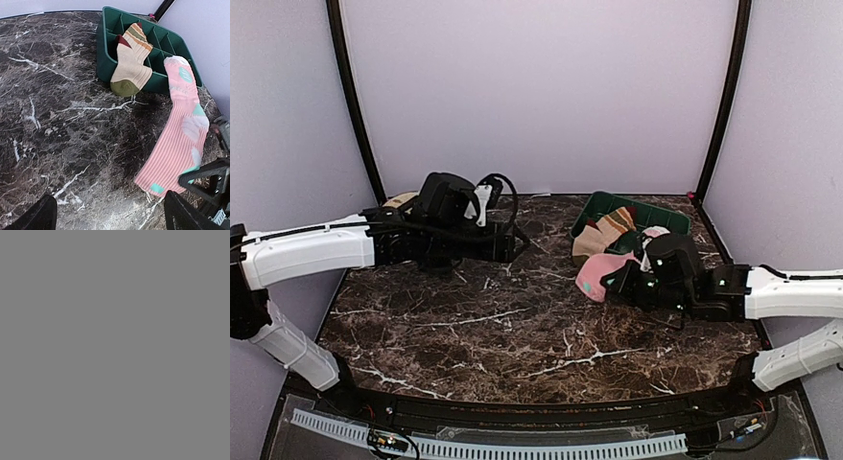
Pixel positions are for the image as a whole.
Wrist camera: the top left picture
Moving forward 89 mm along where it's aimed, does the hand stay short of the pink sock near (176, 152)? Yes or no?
Yes.
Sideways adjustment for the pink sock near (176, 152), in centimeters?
Right by 10.7 cm.
